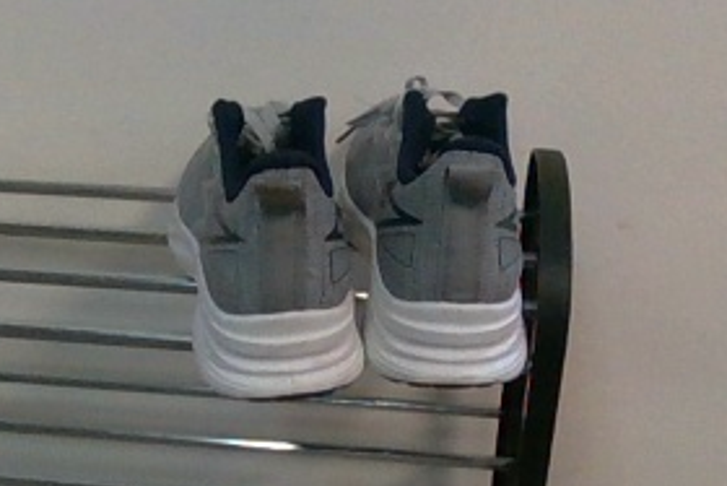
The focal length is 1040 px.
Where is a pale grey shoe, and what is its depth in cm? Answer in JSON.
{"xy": [429, 198], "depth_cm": 46.8}
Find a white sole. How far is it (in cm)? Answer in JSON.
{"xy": [250, 354], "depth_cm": 49.9}
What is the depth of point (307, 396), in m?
0.514
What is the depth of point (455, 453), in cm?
77.9
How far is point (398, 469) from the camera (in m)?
0.820
